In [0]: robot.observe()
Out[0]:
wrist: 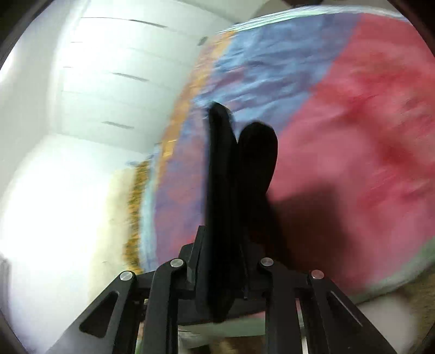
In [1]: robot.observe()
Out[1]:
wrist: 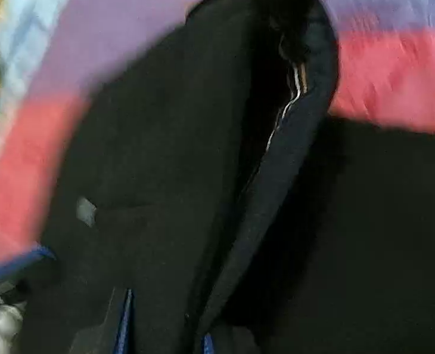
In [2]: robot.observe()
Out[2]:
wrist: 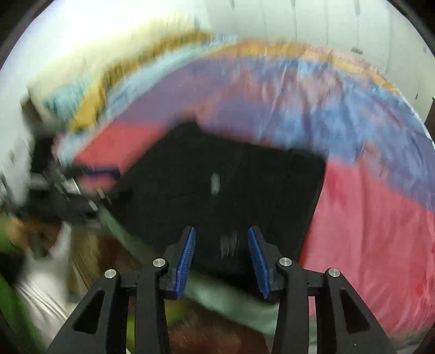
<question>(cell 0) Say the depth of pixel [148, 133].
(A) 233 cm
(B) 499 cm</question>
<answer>(A) 233 cm</answer>
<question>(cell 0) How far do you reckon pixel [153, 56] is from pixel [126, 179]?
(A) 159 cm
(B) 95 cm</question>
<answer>(A) 159 cm</answer>
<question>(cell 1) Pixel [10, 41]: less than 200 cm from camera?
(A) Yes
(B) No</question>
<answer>(A) Yes</answer>
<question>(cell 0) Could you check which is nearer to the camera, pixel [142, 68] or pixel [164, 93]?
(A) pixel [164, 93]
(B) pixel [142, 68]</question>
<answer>(B) pixel [142, 68]</answer>
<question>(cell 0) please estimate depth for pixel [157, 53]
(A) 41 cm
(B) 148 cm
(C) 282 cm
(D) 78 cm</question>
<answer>(B) 148 cm</answer>
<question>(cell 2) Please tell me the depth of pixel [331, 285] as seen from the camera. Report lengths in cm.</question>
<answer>5 cm</answer>
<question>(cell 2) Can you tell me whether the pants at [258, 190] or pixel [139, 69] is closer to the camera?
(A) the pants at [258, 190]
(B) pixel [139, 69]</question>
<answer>(A) the pants at [258, 190]</answer>
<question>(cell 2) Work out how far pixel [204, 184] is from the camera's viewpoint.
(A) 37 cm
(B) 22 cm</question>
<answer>(B) 22 cm</answer>
